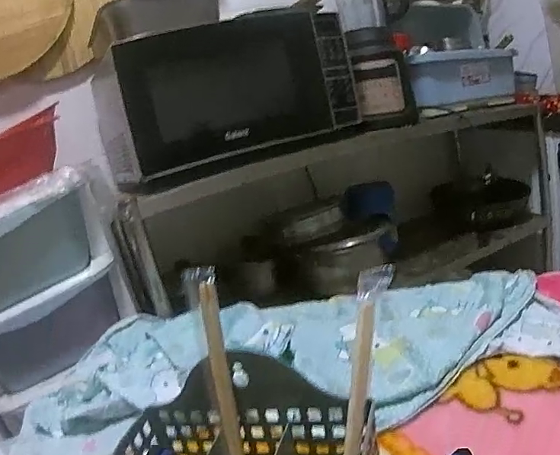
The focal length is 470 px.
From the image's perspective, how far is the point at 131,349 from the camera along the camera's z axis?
25.90 inches

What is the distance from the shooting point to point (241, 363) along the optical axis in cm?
29.3

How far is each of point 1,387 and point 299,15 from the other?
91.6 centimetres

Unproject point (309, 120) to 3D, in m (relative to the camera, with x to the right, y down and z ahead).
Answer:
(0.055, -0.212, 0.901)

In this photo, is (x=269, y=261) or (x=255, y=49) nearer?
(x=255, y=49)

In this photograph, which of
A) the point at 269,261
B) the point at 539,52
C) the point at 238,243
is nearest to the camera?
the point at 269,261

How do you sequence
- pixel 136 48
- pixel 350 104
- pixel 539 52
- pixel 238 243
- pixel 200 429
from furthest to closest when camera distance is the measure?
pixel 539 52 > pixel 238 243 > pixel 350 104 > pixel 136 48 > pixel 200 429

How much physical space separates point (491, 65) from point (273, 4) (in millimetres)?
627

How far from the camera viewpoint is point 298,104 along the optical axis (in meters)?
0.885

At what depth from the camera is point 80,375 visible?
2.051ft

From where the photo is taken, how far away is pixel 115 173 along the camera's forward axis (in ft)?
3.373

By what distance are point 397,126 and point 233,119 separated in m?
0.384

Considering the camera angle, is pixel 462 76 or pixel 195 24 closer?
pixel 195 24

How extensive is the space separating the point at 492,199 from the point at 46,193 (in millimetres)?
1141

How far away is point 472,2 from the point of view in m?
1.331

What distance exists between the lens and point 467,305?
1.925 feet

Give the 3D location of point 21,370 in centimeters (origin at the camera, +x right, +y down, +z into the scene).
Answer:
(-49.6, 24.1, 76.3)

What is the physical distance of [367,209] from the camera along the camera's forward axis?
1.178m

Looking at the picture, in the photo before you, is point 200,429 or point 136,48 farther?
point 136,48

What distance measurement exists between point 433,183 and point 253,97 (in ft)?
2.912

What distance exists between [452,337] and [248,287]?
681 mm

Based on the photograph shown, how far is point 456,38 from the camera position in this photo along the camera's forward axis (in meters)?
1.209

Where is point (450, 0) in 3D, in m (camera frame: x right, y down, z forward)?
(0.500, -0.738, 1.275)
